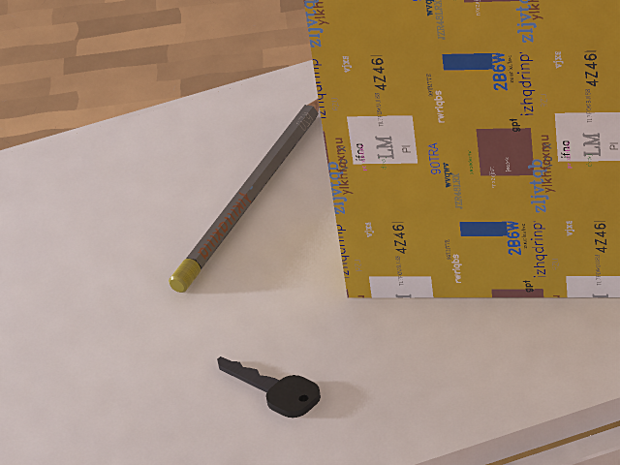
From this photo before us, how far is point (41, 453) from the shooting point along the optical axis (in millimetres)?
904

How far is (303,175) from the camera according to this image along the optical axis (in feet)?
3.38

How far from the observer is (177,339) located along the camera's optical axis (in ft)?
3.12

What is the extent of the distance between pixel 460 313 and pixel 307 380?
7.4 cm

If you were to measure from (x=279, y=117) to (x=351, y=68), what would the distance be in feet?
0.62

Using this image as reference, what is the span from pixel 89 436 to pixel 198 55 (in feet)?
3.44

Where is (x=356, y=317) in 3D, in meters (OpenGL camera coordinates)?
(0.019, -0.036, -0.947)

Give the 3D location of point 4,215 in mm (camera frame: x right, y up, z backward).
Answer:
(-141, 8, -1035)

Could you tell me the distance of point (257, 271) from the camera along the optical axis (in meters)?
0.98

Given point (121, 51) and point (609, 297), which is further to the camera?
point (121, 51)

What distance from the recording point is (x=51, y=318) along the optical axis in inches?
38.24

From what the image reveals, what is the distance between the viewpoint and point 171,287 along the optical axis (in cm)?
97.3

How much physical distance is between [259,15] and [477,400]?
1.11 m

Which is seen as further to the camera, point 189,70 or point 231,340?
point 189,70

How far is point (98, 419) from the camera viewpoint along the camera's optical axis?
91.6cm

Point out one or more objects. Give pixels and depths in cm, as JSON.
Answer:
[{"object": "pencil", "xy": [243, 199], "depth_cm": 100.9}]

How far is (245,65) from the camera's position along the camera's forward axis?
191.0cm

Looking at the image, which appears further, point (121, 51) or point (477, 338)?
point (121, 51)
